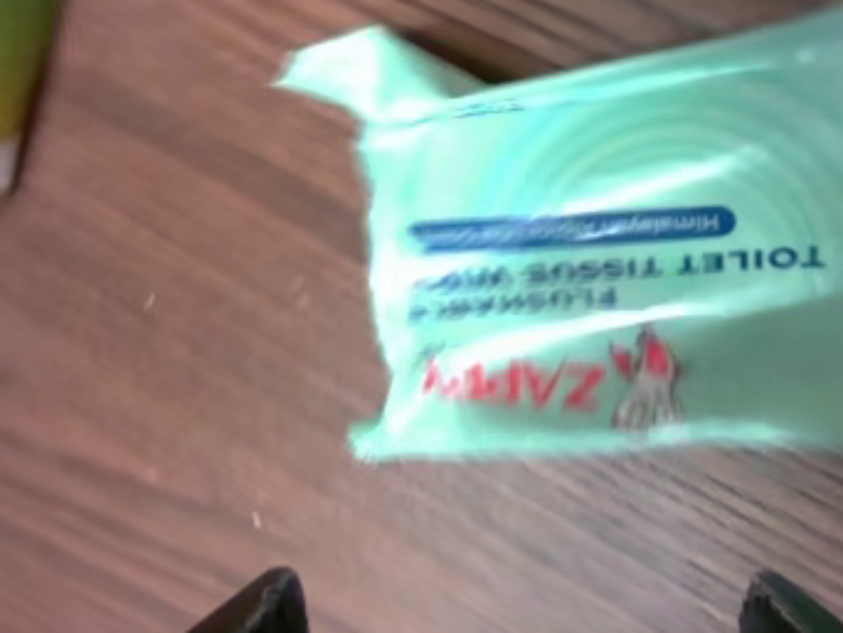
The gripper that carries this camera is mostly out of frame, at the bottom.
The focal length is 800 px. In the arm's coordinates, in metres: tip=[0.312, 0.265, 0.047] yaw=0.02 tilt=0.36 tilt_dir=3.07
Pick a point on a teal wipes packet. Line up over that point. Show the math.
Teal wipes packet: pixel (807, 235)
Going straight down, the gripper lands at: (635, 390)
Gap right in the picture ~ 0.026 m
Gap up in the picture ~ 0.033 m
Picture right, in the arm's axes = (cos(yaw), sin(yaw)) = (cos(0.02), sin(0.02)) = (1.000, 0.020)
Picture up, in the arm's axes = (-sin(yaw), cos(yaw)) = (-0.020, 1.000)
Move = gap right * picture right + gap up * picture up = 0.026 * (1.000, 0.020) + 0.033 * (-0.020, 1.000) = (0.025, 0.034) m
Goal = tip + move = (0.312, 0.265) + (0.025, 0.034) = (0.337, 0.299) m
Length of the move = sqrt(0.025**2 + 0.034**2) = 0.042 m
Lined up before moving (within 0.02 m)? 0.042 >= 0.02, so no
